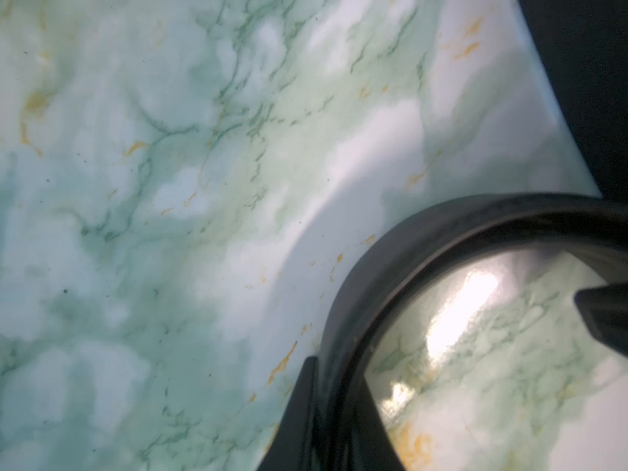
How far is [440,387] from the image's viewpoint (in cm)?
9.5

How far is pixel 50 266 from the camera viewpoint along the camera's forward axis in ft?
0.35

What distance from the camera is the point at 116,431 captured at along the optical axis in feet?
0.37

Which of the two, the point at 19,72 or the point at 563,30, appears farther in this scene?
the point at 19,72

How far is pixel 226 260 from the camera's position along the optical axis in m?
0.10

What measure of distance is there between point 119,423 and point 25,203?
0.09 metres

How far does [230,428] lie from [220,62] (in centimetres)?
12.5

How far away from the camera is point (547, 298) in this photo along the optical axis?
0.282ft

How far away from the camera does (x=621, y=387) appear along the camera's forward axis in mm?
87

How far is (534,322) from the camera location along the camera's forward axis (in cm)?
8.8

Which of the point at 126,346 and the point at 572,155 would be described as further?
the point at 126,346

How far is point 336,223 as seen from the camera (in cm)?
9.1

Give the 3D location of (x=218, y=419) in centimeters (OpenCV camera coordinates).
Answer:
(-3.6, 6.6, 10.6)

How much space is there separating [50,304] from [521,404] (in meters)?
0.18

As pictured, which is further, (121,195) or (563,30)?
(121,195)

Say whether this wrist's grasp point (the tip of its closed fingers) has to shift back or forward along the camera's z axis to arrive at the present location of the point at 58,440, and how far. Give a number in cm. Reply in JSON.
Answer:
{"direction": "forward", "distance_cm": 1.8}

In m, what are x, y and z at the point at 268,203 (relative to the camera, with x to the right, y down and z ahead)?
(-0.016, -0.011, 0.092)

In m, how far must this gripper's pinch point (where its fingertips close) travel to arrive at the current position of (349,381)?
0.03

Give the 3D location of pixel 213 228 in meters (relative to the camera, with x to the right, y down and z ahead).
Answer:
(-0.036, -0.003, 0.096)

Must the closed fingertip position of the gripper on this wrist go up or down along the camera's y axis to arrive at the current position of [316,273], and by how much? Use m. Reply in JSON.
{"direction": "up", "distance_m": 0.034}

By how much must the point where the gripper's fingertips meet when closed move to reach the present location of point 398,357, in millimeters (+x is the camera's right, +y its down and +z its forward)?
(27, -6, -2)

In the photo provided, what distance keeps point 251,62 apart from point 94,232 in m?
0.08

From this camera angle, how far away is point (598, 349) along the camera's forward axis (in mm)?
86

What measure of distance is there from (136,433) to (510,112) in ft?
0.57

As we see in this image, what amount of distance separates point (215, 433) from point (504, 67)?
0.16 meters
